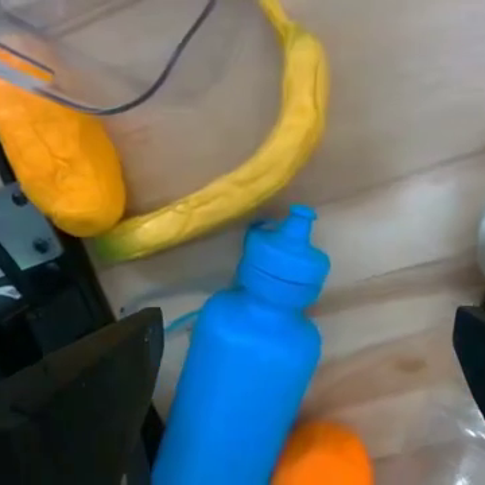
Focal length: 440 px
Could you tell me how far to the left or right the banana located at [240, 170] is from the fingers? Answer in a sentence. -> The arm's lateral step to align the jaws with the banana located at [240, 170] is 2.8 cm to the left.
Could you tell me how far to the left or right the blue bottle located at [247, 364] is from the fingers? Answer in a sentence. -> The arm's lateral step to align the jaws with the blue bottle located at [247, 364] is 2.3 cm to the left.
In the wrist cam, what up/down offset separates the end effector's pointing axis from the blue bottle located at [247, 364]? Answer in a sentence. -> In the gripper frame, the vertical correction needed to align with the blue bottle located at [247, 364] is 8.0 cm down.
